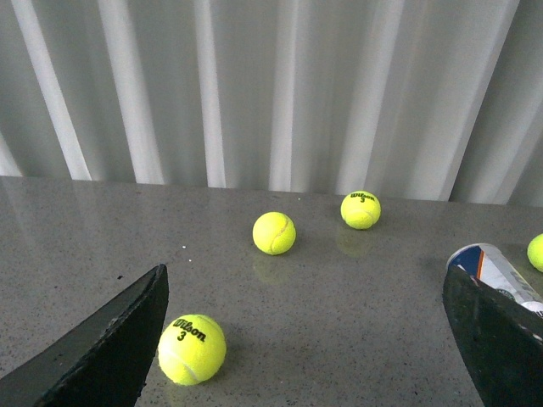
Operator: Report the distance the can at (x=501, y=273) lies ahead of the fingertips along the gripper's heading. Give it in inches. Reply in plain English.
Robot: Along where the gripper points, the separation between its tips and the can at (x=501, y=273) is 7.4 in.
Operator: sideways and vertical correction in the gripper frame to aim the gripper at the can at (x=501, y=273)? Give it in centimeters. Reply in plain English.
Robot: To line the gripper up with the can at (x=501, y=273) in its own frame, it should move 22.8 cm right and 16.2 cm down.
